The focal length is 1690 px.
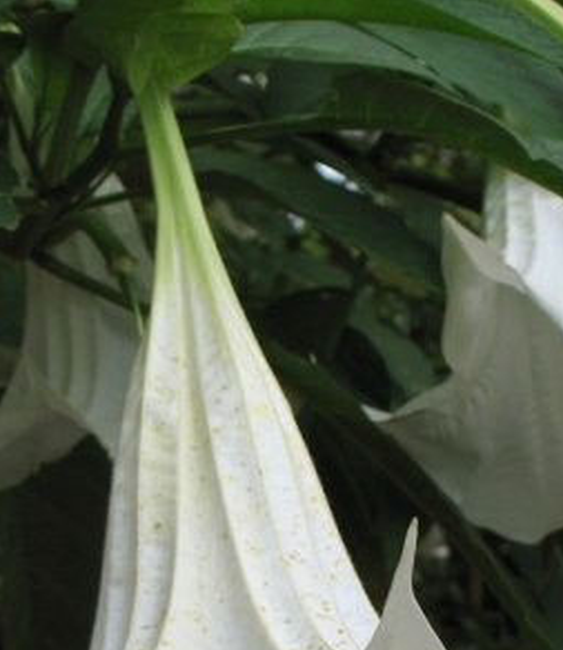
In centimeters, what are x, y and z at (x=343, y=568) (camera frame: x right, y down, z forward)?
(2, 7, 45)

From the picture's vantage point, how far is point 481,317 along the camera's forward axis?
620 millimetres

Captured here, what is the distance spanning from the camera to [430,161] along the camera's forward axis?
2549 mm

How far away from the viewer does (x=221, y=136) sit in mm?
644

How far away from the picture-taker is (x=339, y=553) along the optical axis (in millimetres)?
461

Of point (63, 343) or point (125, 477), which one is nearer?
point (125, 477)

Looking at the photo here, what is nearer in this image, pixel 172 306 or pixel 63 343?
pixel 172 306

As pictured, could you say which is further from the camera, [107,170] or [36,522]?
[36,522]

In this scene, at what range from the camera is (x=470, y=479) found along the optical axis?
2.12ft

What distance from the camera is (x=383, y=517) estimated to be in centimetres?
71

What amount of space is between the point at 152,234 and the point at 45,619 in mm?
285

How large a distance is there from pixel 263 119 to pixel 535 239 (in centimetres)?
17

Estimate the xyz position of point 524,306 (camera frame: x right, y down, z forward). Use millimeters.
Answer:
(89, -7, 626)

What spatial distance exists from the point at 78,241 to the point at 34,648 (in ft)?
0.67

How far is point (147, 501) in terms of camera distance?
47 cm

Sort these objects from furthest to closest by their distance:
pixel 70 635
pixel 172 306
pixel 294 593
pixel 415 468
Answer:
pixel 70 635
pixel 415 468
pixel 172 306
pixel 294 593

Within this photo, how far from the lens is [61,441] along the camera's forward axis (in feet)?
2.45

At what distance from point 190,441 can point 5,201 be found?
0.39ft

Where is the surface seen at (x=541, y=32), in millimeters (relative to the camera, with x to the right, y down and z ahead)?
(84, -95, 559)

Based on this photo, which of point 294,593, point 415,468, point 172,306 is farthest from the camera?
point 415,468

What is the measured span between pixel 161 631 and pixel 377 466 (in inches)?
11.1

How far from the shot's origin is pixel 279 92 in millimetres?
744

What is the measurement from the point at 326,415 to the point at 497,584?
0.10 m
